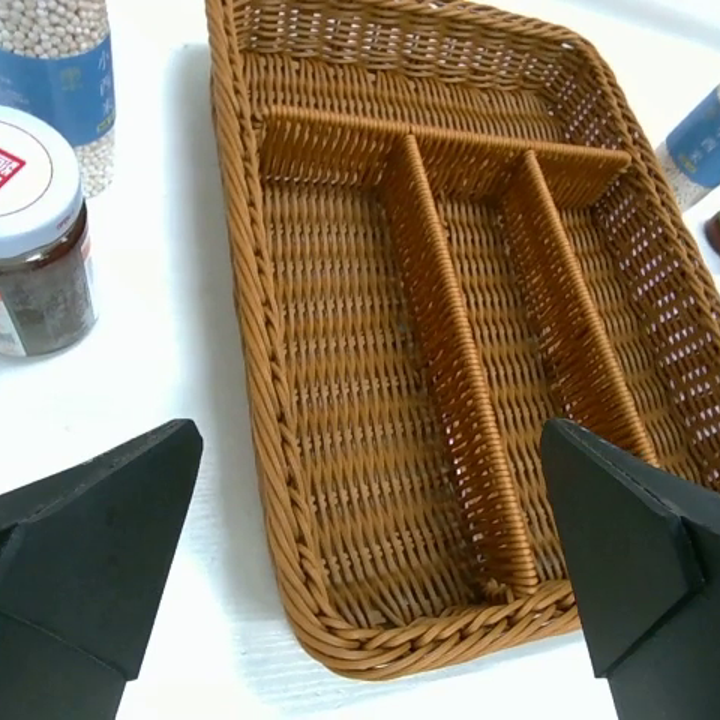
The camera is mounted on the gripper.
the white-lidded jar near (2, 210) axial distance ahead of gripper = 8.4 centimeters.
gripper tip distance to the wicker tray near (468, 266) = 24.9 centimeters.
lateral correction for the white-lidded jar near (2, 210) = Left.
